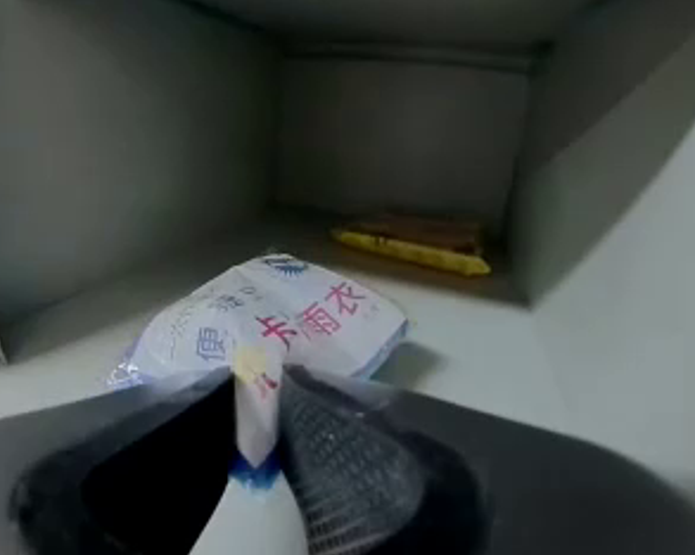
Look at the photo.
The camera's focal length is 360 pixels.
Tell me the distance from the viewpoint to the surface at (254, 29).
approx. 29.7 cm
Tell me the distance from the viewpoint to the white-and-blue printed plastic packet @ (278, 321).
approx. 12.2 cm
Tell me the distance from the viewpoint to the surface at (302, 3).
approx. 20.8 cm
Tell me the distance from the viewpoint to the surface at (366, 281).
approx. 28.9 cm
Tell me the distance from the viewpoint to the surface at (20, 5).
approx. 9.2 cm
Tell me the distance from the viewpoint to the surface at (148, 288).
approx. 22.3 cm
